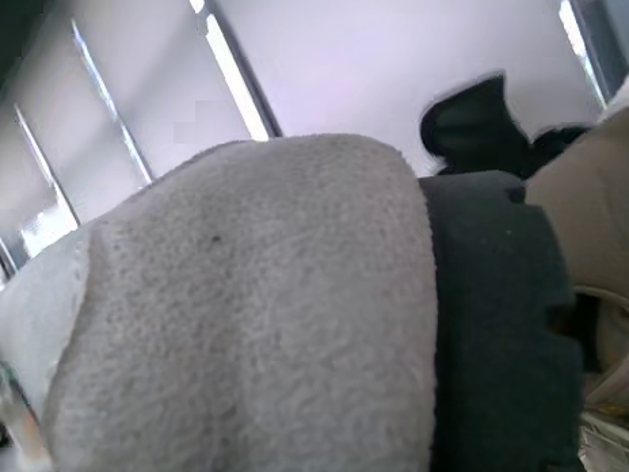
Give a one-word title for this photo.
Fabric
distance camera the point at (x=255, y=334)
Give it in inches. Digits only.
3
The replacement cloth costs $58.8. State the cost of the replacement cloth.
$58.8
What's the spatial distance between pixel (x=427, y=444) and the point at (x=255, y=334)? Give it in inches. Digits only.
1
the depth at pixel (x=251, y=455)? Give it in inches. Digits only.
3
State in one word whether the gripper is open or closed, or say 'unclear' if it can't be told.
Unclear
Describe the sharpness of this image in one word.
Blurry
